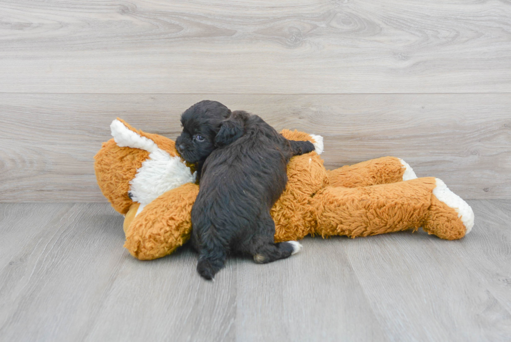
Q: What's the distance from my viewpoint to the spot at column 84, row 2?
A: Estimated at 104.8 centimeters.
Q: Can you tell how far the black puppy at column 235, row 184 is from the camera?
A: I'd estimate 84.3 centimeters.
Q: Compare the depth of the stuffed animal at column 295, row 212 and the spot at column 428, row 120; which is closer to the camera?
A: Pretty sure it's the stuffed animal at column 295, row 212.
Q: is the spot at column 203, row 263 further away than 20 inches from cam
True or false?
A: True
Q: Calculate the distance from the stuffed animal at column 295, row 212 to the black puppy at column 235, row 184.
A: Looks like 13.8 centimeters.
